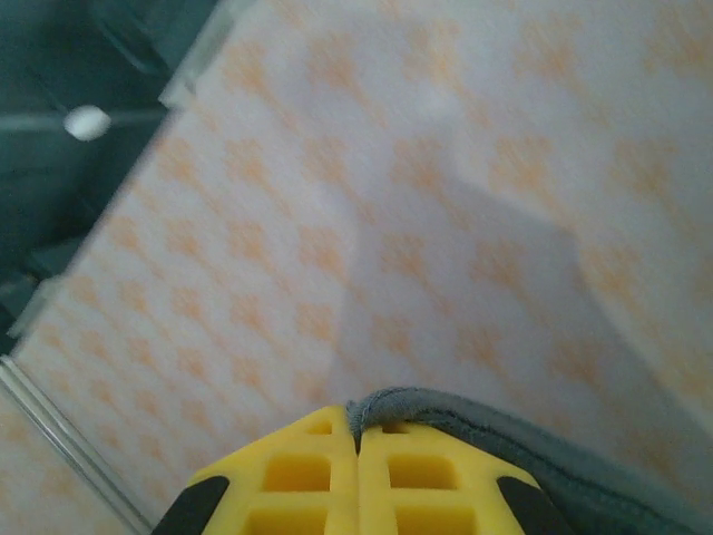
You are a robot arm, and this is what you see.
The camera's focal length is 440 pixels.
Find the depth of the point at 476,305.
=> 44.4 centimeters
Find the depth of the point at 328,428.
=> 8.1 centimeters
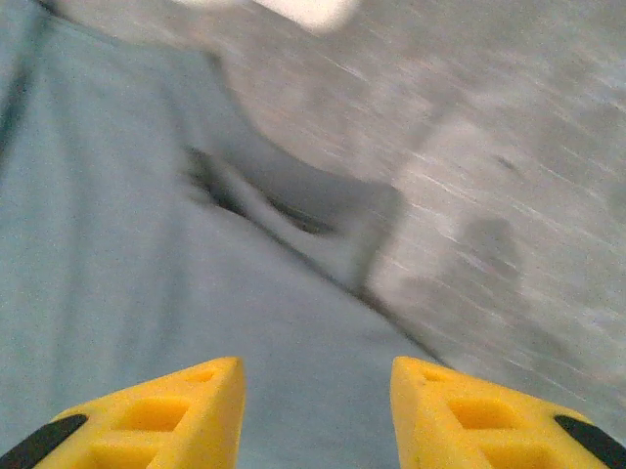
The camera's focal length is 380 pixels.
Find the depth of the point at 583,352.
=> 16.2 centimeters
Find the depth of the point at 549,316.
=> 16.7 centimeters
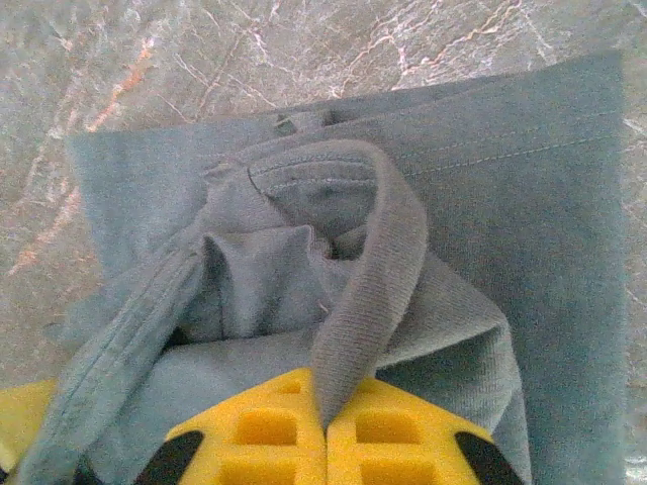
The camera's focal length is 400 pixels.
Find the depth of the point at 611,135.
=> 11.5 centimeters
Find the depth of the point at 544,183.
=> 12.1 centimeters
